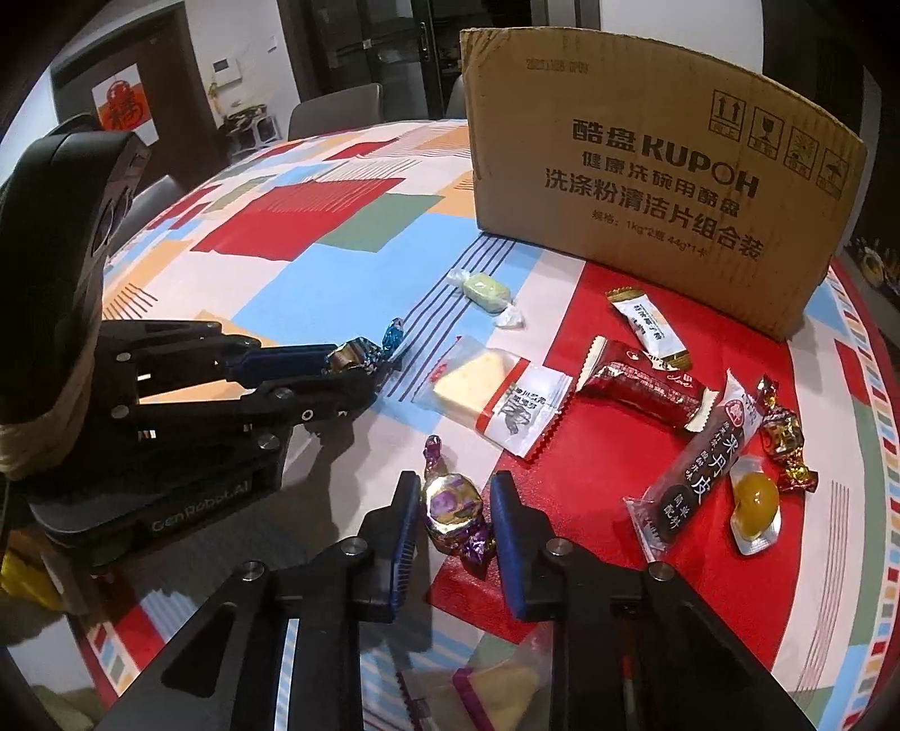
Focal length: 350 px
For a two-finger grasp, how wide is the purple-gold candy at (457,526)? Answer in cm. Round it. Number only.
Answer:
2
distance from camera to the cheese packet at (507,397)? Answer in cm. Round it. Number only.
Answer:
14
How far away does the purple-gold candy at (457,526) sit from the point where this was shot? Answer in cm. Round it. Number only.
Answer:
11
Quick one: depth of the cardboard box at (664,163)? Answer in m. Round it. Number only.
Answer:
0.12
